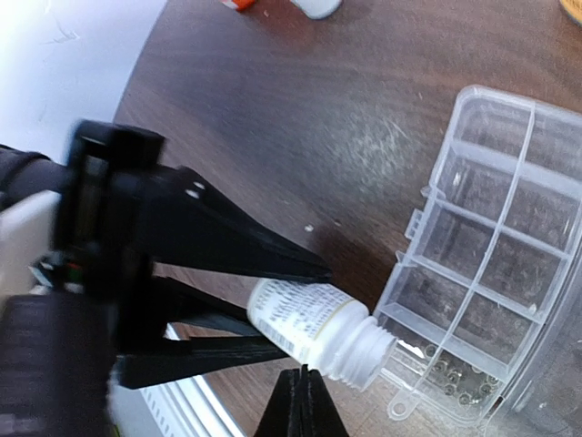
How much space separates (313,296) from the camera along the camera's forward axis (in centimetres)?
11.2

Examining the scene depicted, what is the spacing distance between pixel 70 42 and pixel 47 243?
576 millimetres

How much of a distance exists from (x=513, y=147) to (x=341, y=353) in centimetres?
10.9

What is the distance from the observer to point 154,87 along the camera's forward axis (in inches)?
14.53

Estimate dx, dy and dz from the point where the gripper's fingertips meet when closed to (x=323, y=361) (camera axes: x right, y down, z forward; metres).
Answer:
(0.008, -0.003, 0.009)

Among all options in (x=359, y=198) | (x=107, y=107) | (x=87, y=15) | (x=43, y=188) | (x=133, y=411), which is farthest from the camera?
(x=107, y=107)

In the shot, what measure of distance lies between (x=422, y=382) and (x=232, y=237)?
10.7 cm

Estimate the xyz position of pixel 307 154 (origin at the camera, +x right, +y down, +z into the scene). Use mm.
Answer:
(7, -36, 180)

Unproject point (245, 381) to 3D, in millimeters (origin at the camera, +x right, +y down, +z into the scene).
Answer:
(-34, 114, 191)

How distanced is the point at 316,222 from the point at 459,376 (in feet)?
0.354

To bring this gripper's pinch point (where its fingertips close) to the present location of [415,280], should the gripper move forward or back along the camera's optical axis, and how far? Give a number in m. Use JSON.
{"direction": "forward", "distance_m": 0.038}

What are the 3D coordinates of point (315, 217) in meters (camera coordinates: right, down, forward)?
(0.011, 0.001, 0.171)

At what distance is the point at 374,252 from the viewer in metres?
0.146

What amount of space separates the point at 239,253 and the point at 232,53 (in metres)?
0.225

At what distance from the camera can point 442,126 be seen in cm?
13.0

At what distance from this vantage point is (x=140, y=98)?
15.81 inches

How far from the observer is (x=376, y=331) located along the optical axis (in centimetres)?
10.3

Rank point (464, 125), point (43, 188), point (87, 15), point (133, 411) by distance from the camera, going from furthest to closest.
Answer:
point (87, 15) > point (133, 411) > point (464, 125) > point (43, 188)

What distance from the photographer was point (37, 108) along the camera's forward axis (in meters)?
0.423

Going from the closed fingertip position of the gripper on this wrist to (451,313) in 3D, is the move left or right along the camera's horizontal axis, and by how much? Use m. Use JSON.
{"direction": "right", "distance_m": 0.065}

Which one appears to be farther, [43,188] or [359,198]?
[359,198]

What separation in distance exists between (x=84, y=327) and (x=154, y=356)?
0.195 feet

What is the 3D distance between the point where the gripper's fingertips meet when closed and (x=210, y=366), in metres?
0.038

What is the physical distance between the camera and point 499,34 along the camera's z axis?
0.363 feet

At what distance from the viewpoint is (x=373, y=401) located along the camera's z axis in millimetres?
133

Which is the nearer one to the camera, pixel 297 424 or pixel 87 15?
pixel 297 424
